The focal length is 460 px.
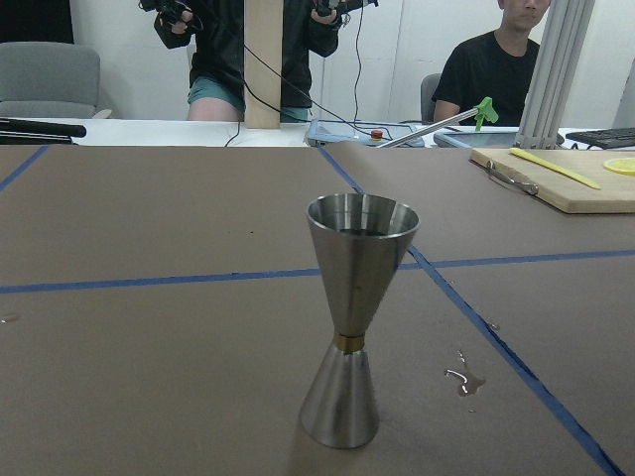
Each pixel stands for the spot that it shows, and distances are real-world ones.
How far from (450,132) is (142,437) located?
1.230 m

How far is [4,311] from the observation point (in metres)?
0.309

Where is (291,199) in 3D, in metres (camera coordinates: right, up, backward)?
(-0.031, 0.047, -0.530)

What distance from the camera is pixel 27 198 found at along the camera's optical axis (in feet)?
1.583

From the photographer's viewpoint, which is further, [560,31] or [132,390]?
[560,31]

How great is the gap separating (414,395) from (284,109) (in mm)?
1511

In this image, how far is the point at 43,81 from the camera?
6.613 ft

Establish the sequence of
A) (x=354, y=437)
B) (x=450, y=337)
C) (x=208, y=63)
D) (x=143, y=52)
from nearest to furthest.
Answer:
(x=354, y=437) < (x=450, y=337) < (x=208, y=63) < (x=143, y=52)

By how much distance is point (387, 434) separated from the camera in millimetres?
237

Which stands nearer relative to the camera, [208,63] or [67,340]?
[67,340]

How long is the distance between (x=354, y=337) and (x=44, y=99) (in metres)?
2.307

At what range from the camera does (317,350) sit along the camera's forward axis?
294mm

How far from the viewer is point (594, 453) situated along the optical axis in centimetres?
23.4

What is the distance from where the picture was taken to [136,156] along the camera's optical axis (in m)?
0.646

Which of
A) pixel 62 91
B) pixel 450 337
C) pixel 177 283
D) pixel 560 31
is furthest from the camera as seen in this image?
pixel 62 91

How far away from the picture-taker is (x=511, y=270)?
0.410 metres

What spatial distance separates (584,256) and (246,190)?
14.41 inches

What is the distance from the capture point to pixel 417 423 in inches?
9.64

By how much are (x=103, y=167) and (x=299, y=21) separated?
3.906 ft

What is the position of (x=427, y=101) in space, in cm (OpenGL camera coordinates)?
(45.7, 58.3, -193.5)

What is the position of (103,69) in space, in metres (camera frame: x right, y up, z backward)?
(-1.059, 0.844, -2.275)

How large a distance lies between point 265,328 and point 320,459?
0.107 metres

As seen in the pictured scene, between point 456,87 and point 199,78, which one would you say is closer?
point 199,78
